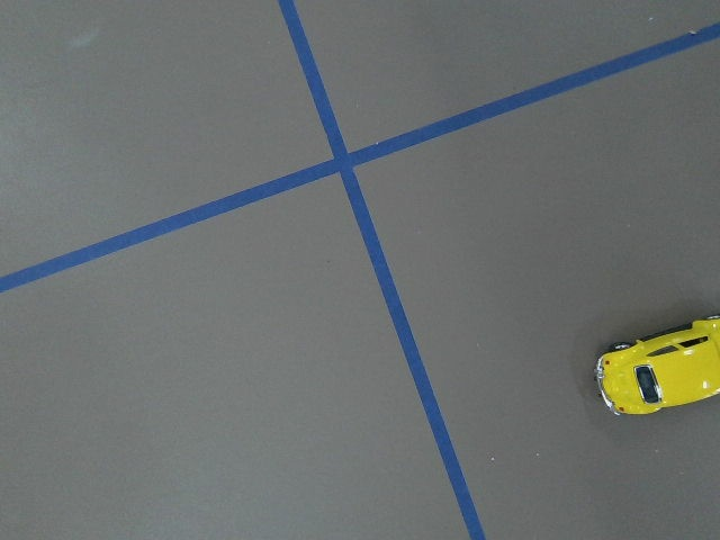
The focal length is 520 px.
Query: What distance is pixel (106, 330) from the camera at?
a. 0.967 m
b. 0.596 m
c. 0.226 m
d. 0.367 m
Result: d
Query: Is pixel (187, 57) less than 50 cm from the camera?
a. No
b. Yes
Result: b
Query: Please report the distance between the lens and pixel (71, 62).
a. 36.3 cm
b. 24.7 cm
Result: a
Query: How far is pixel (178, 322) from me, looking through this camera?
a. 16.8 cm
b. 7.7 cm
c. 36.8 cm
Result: c
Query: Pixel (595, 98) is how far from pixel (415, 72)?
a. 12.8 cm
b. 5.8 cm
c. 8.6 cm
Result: a
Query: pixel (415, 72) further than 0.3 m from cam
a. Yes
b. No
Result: a
